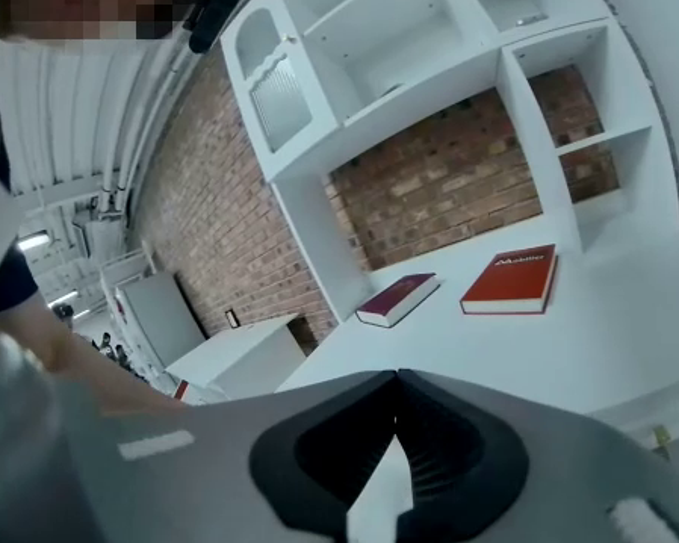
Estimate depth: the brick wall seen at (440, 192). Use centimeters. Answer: Depth: 69.3 cm.
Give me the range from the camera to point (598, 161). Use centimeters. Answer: 35.4 cm or so.
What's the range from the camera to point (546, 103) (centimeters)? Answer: Looks like 38.8 cm.
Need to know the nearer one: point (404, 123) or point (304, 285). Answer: Point (404, 123) sits closer.
